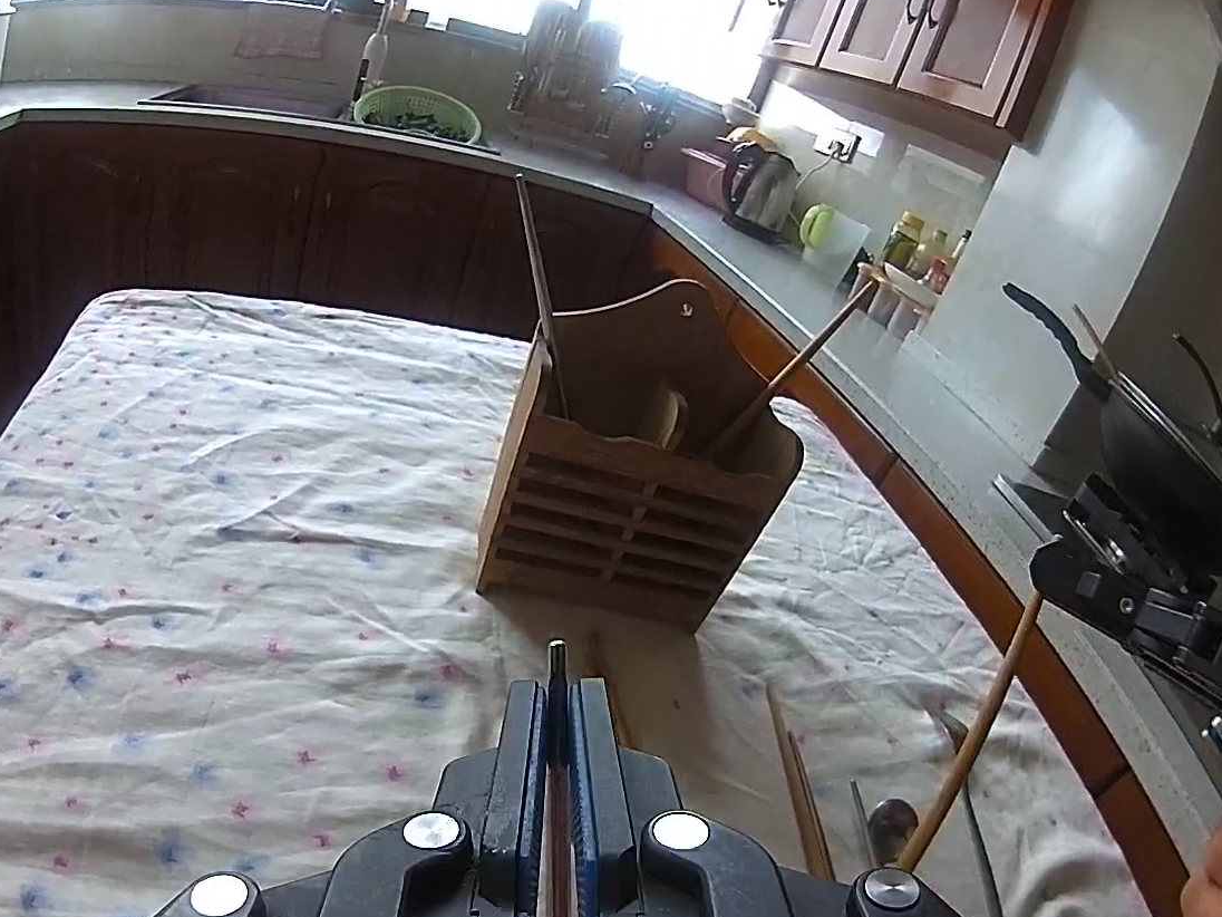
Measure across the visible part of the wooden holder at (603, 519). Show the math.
True size: about 18.9 cm
Edge pixels: (610, 608), (696, 283)
Size in the image = sqrt((696 - 610)^2 + (608 - 283)^2) = 336 px
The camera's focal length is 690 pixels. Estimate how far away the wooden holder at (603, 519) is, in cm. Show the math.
Distance = focal length * true size / size in the image = 690 * 18.9 / 336 = 38.8 cm
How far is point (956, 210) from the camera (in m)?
1.197
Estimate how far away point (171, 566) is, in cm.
31.9
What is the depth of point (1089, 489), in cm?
66.0
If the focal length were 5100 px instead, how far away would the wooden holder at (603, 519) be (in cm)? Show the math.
Distance = focal length * true size / size in the image = 5100 * 18.9 / 336 = 286.9 cm
